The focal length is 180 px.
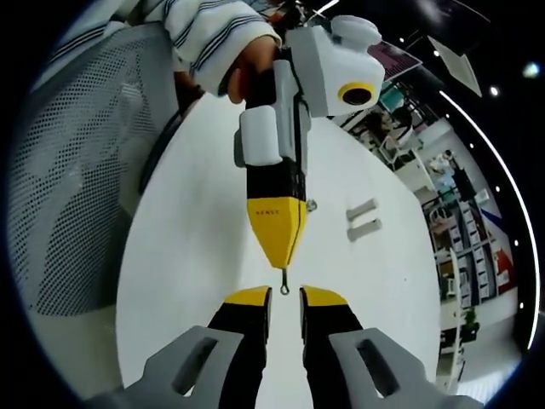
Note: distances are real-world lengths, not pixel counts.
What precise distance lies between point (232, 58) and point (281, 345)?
0.284 metres

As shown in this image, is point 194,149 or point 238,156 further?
point 194,149

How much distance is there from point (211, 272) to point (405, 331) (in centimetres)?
50.1

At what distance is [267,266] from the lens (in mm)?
207

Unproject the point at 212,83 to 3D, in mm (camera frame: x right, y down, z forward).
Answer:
(-57, -103, 116)

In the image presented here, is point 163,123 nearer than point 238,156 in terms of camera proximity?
No

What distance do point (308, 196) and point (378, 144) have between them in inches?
87.92

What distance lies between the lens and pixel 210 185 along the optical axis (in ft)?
0.689

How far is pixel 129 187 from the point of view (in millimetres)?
156

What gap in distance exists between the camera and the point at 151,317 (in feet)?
0.372

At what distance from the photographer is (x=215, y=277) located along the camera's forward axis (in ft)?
0.553

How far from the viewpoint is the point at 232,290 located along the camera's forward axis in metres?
0.172

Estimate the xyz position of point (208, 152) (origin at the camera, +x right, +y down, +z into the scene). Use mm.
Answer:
(-100, -78, 227)

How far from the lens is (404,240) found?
18.77 inches

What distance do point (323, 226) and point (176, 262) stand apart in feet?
0.722

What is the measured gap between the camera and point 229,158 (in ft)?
0.797
